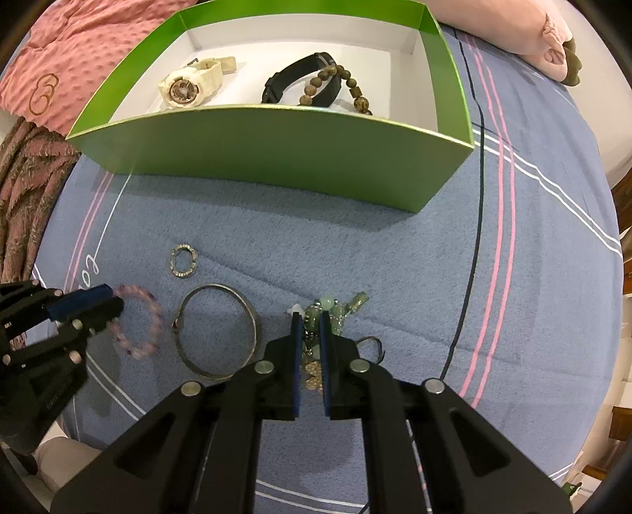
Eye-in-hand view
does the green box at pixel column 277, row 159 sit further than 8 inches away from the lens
no

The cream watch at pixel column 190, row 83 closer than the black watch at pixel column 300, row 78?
yes

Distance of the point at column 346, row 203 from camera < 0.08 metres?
no

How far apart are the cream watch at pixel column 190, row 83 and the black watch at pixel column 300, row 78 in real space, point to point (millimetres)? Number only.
97

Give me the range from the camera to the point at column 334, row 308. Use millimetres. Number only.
135

